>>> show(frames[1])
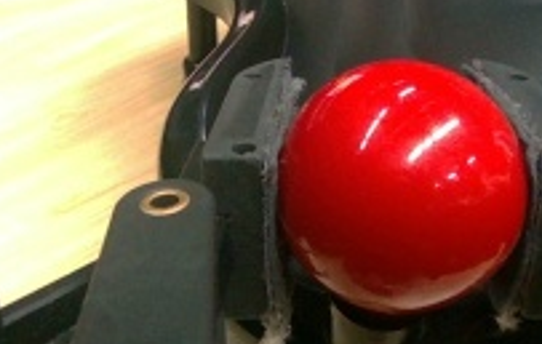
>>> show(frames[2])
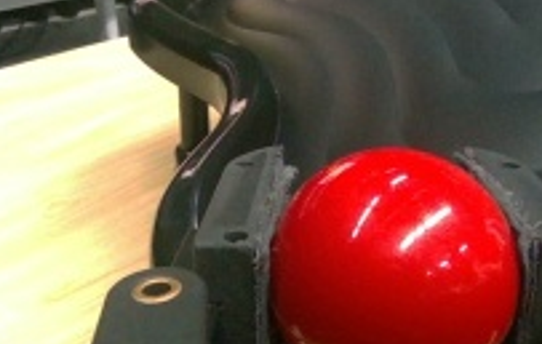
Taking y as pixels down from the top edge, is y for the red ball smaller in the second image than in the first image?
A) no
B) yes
A
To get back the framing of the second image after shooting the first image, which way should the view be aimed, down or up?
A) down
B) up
B
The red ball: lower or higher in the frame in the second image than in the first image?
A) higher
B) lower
B
